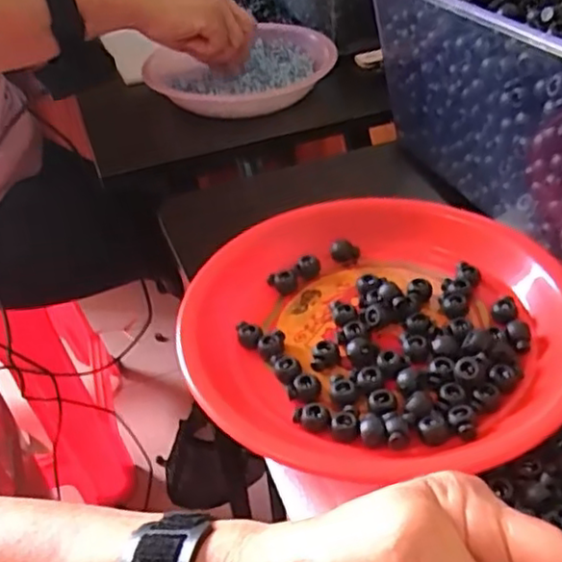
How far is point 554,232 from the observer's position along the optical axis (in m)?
0.429

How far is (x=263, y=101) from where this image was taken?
0.640 m

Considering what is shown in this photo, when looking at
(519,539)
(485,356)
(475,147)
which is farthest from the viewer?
(475,147)

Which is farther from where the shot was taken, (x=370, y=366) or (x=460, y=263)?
(x=460, y=263)

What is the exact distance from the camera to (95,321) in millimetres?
1465

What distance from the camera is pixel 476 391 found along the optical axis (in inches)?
13.94

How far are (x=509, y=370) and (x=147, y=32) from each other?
474 millimetres

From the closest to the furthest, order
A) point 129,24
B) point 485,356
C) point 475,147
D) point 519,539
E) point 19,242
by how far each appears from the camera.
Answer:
1. point 519,539
2. point 485,356
3. point 475,147
4. point 129,24
5. point 19,242

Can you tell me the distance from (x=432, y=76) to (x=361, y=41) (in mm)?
259

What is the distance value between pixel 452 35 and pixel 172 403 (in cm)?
108.5

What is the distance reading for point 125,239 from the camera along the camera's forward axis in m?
0.961

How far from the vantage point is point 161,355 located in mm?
1456

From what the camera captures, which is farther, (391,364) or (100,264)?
(100,264)

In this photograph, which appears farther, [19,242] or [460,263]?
[19,242]

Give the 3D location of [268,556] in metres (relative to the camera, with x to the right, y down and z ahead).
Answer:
(-0.005, 0.108, 0.258)

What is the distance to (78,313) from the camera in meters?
1.317

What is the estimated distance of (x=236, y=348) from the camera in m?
0.400

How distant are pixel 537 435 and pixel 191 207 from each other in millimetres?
347

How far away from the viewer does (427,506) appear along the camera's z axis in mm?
236

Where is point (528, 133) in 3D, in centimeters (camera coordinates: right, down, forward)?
(15.2, -9.0, 41.8)

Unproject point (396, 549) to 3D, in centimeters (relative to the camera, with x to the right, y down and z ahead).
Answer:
(4.0, 9.2, 22.5)

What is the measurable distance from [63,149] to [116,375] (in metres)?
0.588

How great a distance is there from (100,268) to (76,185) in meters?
0.119
